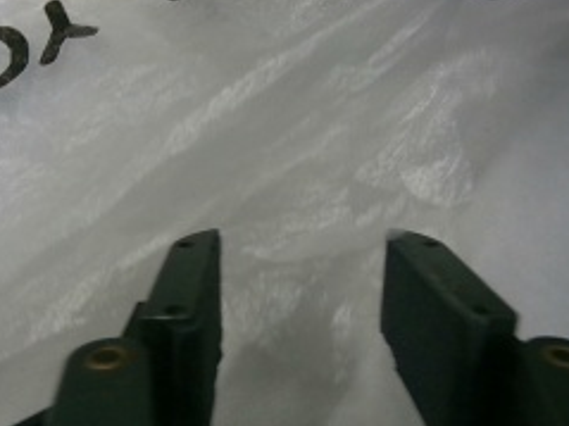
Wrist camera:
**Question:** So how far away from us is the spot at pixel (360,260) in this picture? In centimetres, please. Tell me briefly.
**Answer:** The depth of the spot at pixel (360,260) is 13.4 cm.

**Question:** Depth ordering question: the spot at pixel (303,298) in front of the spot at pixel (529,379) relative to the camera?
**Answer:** No.

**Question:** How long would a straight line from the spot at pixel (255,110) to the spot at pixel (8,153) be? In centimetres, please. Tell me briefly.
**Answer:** The spot at pixel (255,110) and the spot at pixel (8,153) are 7.4 cm apart.

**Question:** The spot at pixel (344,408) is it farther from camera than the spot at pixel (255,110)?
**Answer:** No.

